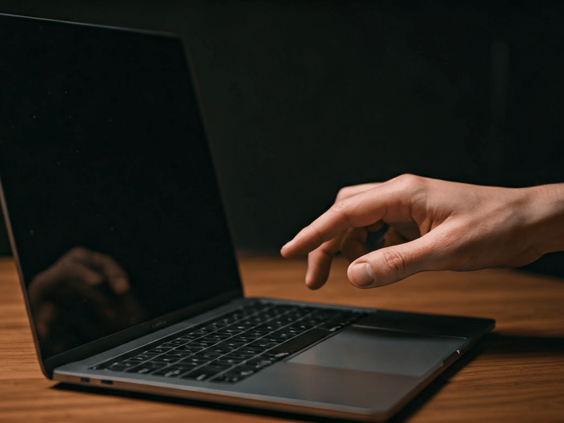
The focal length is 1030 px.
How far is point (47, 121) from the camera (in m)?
0.636
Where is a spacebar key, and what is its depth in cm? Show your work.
Pixel: (297, 343)
Endpoints: (264, 356), (327, 330)
Span in pixels = sqrt((327 - 264)^2 + (356 - 330)^2) = 68 px
True span: about 4.2 cm
Distance from the camera = focal length * true span / span in pixels = 1030 * 4.2 / 68 = 63.6 cm
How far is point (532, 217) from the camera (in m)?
0.701
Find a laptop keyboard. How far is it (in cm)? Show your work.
Pixel: (234, 342)
Endpoints: (90, 368), (365, 314)
Span in pixels = sqrt((365 - 90)^2 + (368 - 314)^2) = 280 px
True span: about 17.0 cm
Distance from the camera = focal length * true span / span in pixels = 1030 * 17.0 / 280 = 62.5 cm
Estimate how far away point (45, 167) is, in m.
0.626
